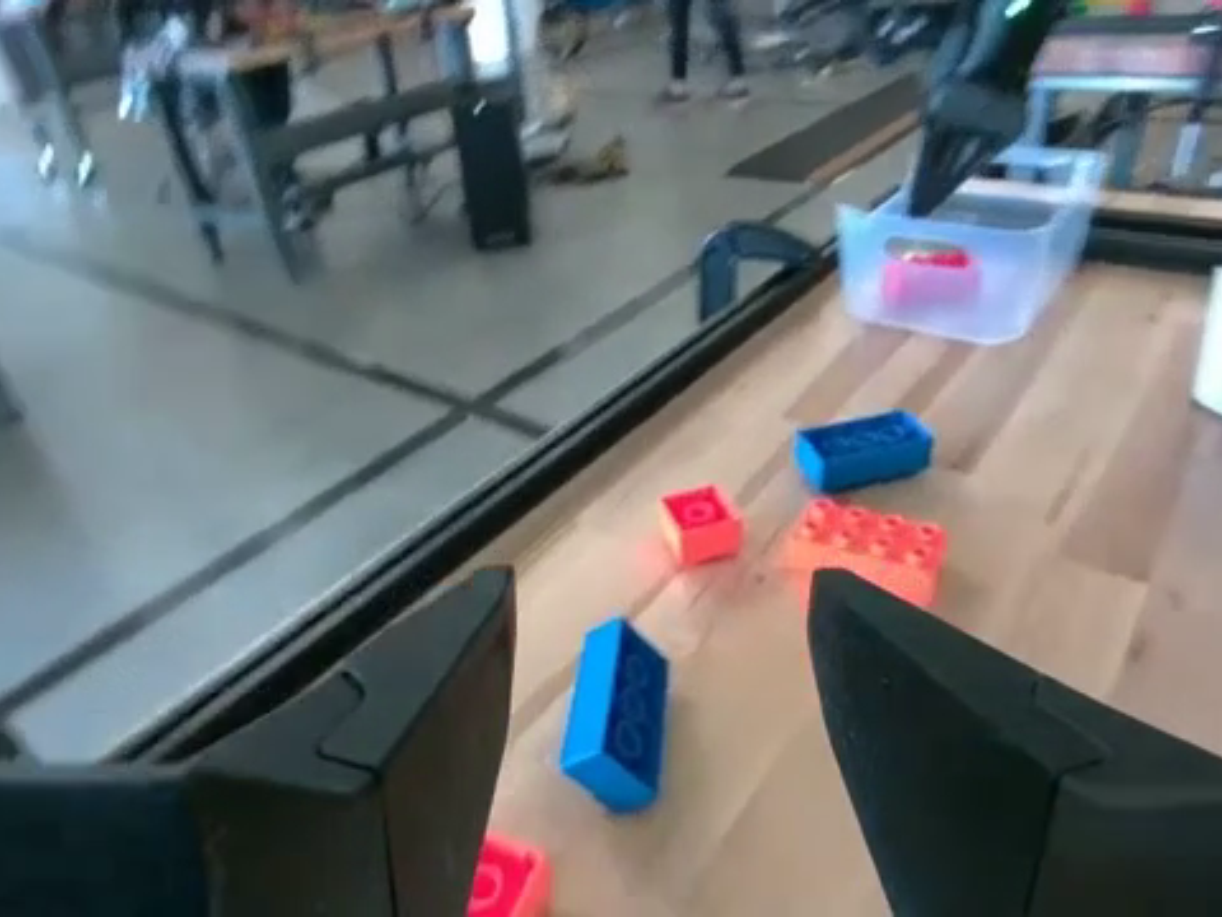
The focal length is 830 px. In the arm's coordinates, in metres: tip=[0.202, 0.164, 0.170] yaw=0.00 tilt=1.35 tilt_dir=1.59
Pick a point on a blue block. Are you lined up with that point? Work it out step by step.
Blue block: pixel (614, 709)
Going straight down, the gripper lands: below the image
Gap right in the image ≈ -0.023 m
Gap up in the image ≈ 0.120 m
Image right, in the arm's axes = (cos(yaw), sin(yaw)) = (cos(0.00), sin(0.00)) = (1.000, 0.000)
Image up, in the arm's axes = (-sin(yaw), cos(yaw)) = (0.000, 1.000)
Move = gap right * image right + gap up * image up = -0.023 * (1.000, 0.000) + 0.120 * (0.000, 1.000) = (-0.023, 0.120) m
Goal = tip + move = (0.202, 0.164) + (-0.023, 0.120) = (0.179, 0.284) m
Length of the move = sqrt((-0.023)^2 + 0.120^2) = 0.122 m
Lined up (within 0.02 m)? 0.122 >= 0.02, so no
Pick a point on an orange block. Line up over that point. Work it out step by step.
Orange block: pixel (866, 538)
Going straight down, the gripper lands: below the image
Gap right in the image ≈ 0.091 m
Gap up in the image ≈ 0.211 m
Image right, in the arm's axes = (cos(yaw), sin(yaw)) = (cos(0.00), sin(0.00)) = (1.000, 0.000)
Image up, in the arm's axes = (-sin(yaw), cos(yaw)) = (0.000, 1.000)
Move = gap right * image right + gap up * image up = 0.091 * (1.000, 0.000) + 0.211 * (0.000, 1.000) = (0.091, 0.211) m
Goal = tip + move = (0.202, 0.164) + (0.091, 0.211) = (0.293, 0.375) m
Length of the move = sqrt(0.091^2 + 0.211^2) = 0.230 m
Already lined up (within 0.02 m)? 0.230 >= 0.02, so no
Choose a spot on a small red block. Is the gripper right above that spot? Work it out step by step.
Small red block: pixel (701, 523)
Going straight down, the gripper lands: below the image
Gap right in the image ≈ 0.019 m
Gap up in the image ≈ 0.232 m
Image right, in the arm's axes = (cos(yaw), sin(yaw)) = (cos(0.00), sin(0.00)) = (1.000, 0.000)
Image up, in the arm's axes = (-sin(yaw), cos(yaw)) = (0.000, 1.000)
Move = gap right * image right + gap up * image up = 0.019 * (1.000, 0.000) + 0.232 * (0.000, 1.000) = (0.019, 0.232) m
Goal = tip + move = (0.202, 0.164) + (0.019, 0.232) = (0.221, 0.396) m
Length of the move = sqrt(0.019^2 + 0.232^2) = 0.233 m
Lined up (within 0.02 m)? 0.233 >= 0.02, so no
